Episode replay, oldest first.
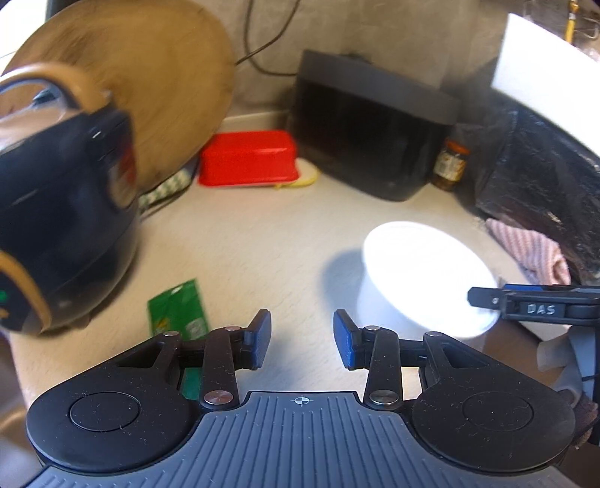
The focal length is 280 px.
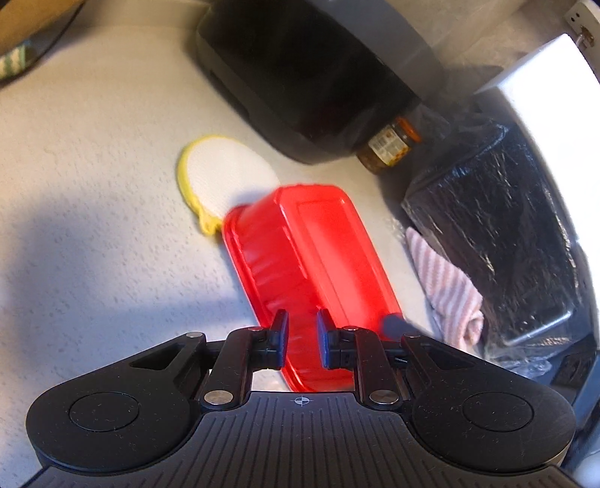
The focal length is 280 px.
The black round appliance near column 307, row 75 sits 28.3 centimetres from the camera.
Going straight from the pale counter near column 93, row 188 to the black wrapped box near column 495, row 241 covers 52.0 centimetres.
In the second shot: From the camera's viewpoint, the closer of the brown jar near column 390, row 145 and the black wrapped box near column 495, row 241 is the black wrapped box.
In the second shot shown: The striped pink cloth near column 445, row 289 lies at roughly 39.9 centimetres from the camera.
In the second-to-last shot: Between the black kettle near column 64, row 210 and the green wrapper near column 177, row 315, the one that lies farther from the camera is the green wrapper.
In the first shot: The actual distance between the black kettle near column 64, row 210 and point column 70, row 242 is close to 2.8 centimetres.
